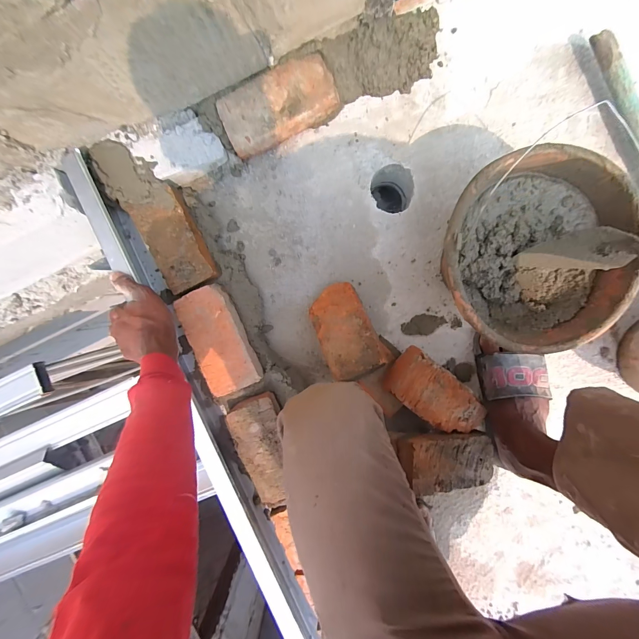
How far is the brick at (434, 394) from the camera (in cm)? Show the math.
Edge pixels: (394, 361), (483, 430)
Real span ≈ 19.3 cm
Span in the image = √((483 − 394)² + (430 − 361)²) = 113 px
Focal length ≈ 310 px
Depth = focal length × real span ÷ span in the image = 310 × 19.3 ÷ 113 = 52.9 cm
